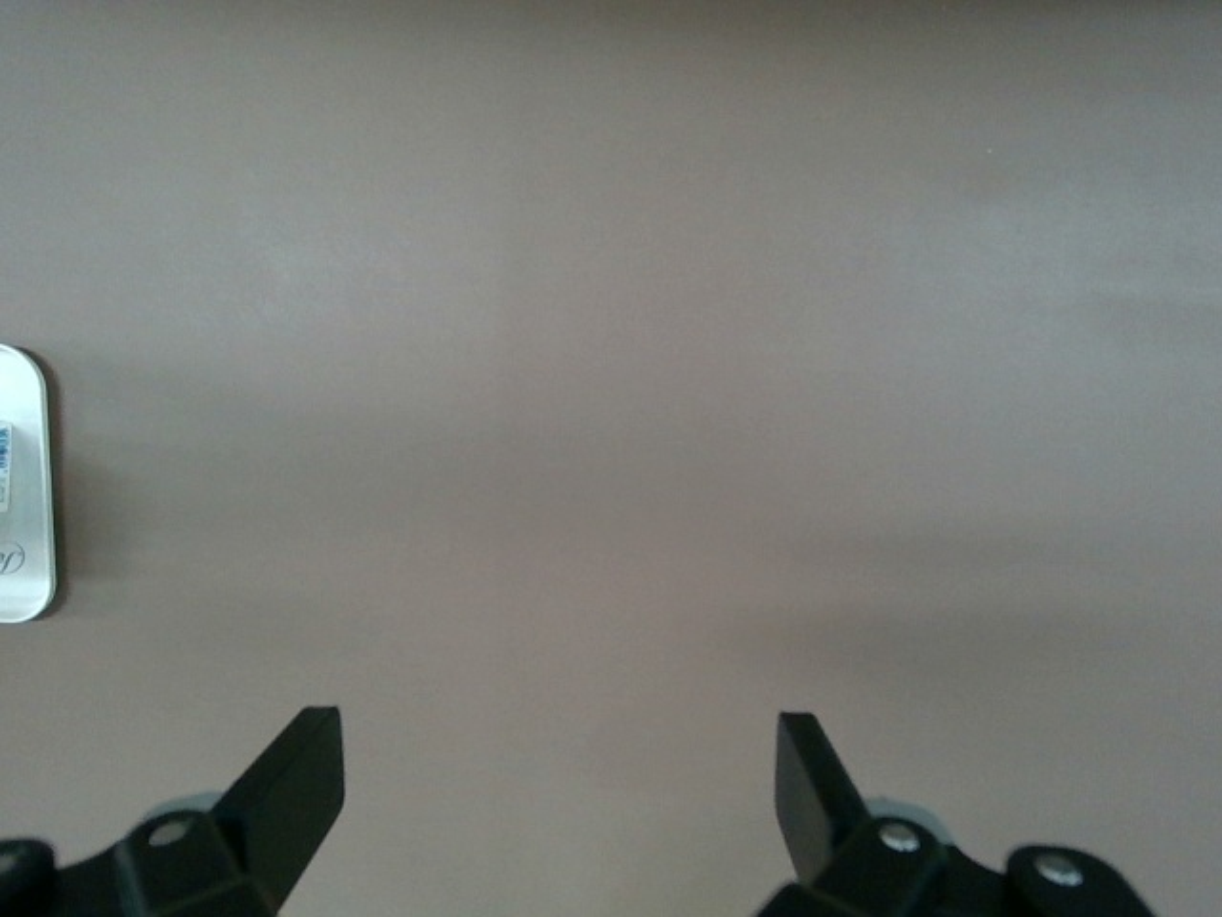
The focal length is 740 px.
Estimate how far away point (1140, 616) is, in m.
0.583
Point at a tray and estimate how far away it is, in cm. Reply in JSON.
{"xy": [23, 499], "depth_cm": 57.4}
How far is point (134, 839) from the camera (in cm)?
10.4
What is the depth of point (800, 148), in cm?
54.1
